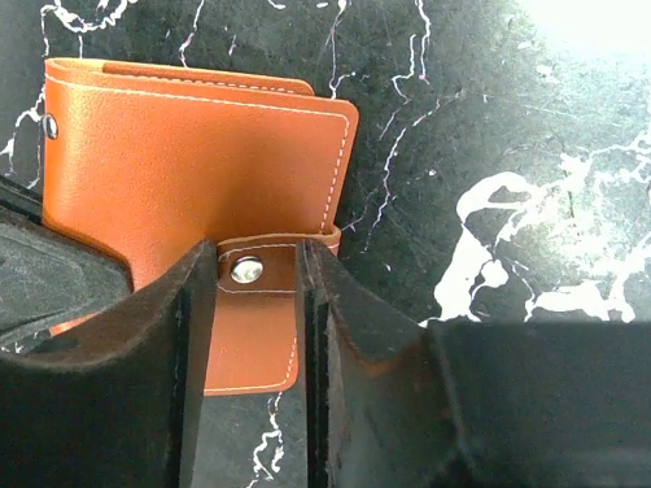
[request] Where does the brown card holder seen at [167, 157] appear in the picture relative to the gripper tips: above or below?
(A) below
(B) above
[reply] (B) above
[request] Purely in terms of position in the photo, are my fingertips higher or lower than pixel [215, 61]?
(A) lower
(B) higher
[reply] (A) lower
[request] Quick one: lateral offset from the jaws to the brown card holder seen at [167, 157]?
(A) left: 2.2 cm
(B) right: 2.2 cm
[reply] (A) left: 2.2 cm
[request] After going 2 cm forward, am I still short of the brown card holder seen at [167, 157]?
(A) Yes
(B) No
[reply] (B) No
